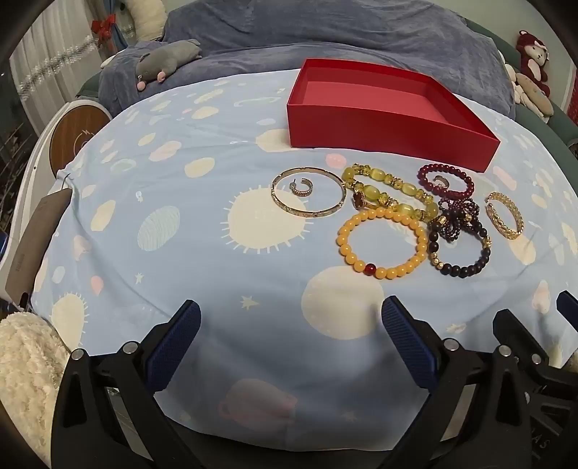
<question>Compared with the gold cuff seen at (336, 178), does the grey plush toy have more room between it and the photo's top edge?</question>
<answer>No</answer>
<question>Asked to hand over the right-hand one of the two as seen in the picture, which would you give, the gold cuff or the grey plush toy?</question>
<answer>The gold cuff</answer>
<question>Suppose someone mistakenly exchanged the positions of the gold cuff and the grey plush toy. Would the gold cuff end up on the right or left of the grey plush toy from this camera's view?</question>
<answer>Left</answer>
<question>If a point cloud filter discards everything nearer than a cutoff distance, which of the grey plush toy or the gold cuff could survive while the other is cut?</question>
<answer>The grey plush toy</answer>
